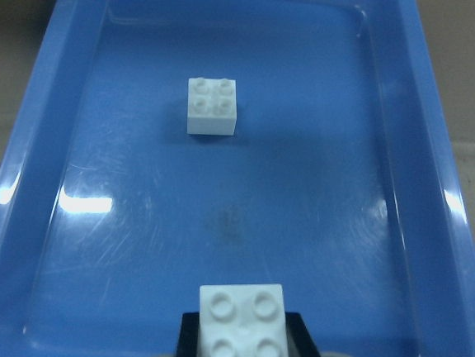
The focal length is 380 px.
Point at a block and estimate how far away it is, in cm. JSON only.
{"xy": [242, 342], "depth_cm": 14.0}
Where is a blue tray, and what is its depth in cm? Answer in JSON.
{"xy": [329, 200], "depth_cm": 24.9}
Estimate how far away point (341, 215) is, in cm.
24.5
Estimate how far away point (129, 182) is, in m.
0.24
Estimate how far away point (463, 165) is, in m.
0.27
